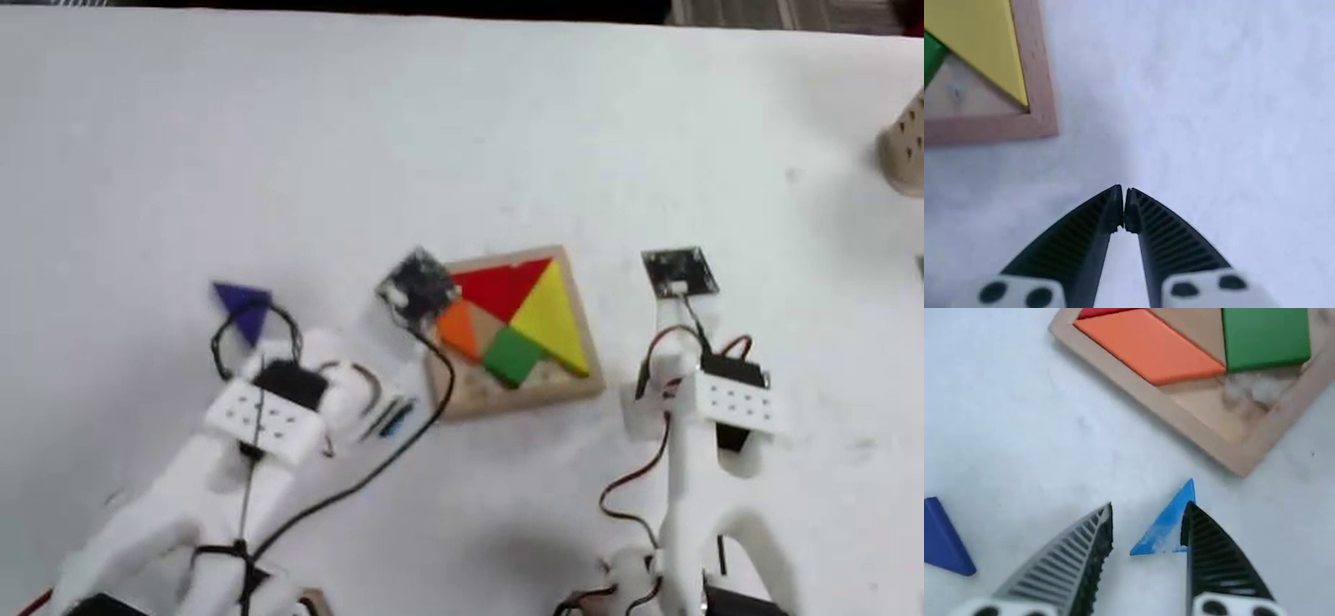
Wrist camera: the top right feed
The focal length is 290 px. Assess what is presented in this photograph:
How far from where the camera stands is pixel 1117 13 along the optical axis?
108 mm

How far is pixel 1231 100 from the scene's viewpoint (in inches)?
4.61

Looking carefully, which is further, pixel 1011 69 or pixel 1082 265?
pixel 1011 69

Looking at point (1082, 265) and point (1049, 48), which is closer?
point (1082, 265)

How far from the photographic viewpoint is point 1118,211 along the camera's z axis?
118 millimetres

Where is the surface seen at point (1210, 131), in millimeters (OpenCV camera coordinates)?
(31, -10, 121)

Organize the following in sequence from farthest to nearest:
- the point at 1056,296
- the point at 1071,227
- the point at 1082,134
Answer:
1. the point at 1082,134
2. the point at 1071,227
3. the point at 1056,296

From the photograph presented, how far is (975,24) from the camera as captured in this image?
102mm

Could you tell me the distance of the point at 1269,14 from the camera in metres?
0.108

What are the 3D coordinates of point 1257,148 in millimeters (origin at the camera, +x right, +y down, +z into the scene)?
(51, -2, 123)

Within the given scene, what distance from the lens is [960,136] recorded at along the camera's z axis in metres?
0.116

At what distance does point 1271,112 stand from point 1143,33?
2.39 inches

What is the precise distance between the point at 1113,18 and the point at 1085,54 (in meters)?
0.017

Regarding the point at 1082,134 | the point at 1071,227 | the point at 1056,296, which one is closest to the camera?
the point at 1056,296

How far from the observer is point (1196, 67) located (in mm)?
113

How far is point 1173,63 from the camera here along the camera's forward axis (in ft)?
0.371

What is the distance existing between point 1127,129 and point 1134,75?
0.022m

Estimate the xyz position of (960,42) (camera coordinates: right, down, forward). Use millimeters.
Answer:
(-63, -40, 103)

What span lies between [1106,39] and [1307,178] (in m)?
0.103

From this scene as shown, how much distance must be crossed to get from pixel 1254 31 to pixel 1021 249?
0.136 m

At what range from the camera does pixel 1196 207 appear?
0.131 metres

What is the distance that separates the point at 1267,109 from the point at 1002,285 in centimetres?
11.0
